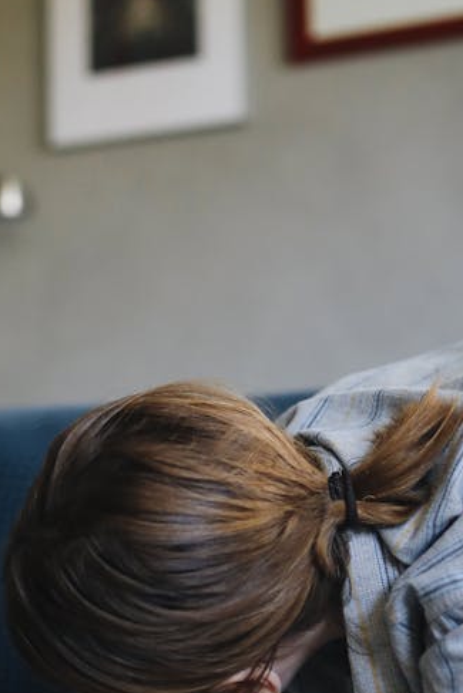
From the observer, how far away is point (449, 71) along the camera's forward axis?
3.46 metres

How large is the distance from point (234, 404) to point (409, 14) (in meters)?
2.74

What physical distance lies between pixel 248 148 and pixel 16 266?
0.68 meters

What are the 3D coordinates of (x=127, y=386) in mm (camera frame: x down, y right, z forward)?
(98, -255, 3675)

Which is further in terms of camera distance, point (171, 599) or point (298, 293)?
point (298, 293)

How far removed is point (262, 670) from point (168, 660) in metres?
0.08

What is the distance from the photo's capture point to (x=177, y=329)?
143 inches

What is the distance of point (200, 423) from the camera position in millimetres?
871

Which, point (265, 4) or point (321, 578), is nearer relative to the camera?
point (321, 578)

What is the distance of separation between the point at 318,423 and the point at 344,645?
156 mm

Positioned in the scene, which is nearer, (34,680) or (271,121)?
(34,680)

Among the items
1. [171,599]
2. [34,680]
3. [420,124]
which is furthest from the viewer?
[420,124]

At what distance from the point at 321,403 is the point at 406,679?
0.24 metres

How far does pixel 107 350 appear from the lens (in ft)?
12.1

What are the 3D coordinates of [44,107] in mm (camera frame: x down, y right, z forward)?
(-601, -474, 3867)

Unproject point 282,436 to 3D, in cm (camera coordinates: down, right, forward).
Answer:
(6, 3, 92)

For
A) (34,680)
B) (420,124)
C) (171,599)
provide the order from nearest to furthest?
1. (171,599)
2. (34,680)
3. (420,124)

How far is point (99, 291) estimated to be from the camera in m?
3.74

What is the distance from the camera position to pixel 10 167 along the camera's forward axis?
3889mm

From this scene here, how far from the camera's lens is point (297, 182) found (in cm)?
357

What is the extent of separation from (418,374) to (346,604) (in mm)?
298

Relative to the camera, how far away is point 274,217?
11.7ft

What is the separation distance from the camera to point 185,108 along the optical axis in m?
3.69
